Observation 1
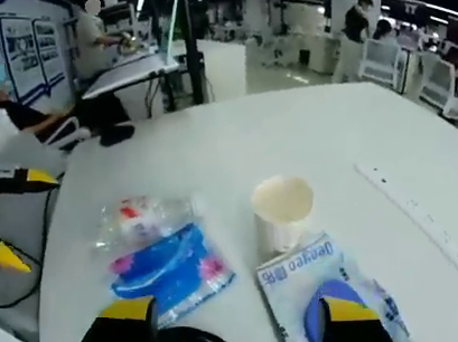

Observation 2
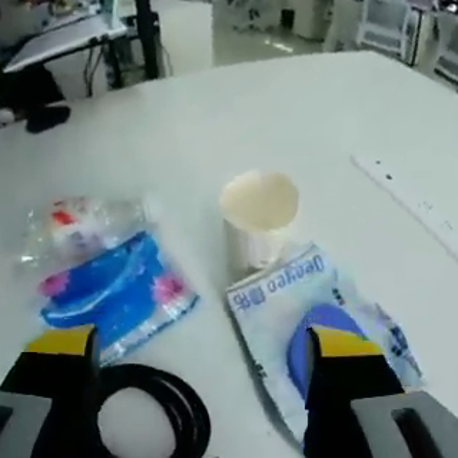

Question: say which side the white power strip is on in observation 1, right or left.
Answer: Right

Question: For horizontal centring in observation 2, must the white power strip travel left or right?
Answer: Left

